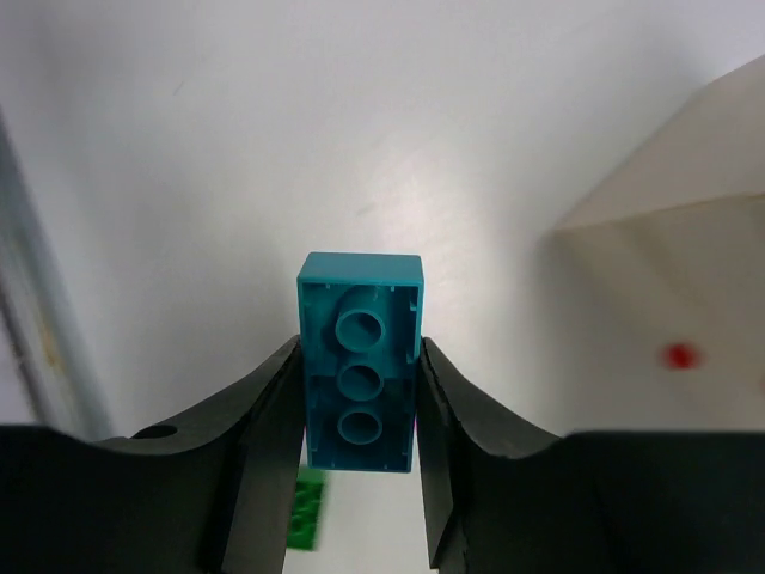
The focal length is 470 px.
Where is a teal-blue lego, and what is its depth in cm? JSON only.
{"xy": [360, 299], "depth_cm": 12.3}
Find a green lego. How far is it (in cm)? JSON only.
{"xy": [308, 489], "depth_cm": 31.2}
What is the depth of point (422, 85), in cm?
32.1
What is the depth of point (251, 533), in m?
0.080
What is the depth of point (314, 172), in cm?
31.6
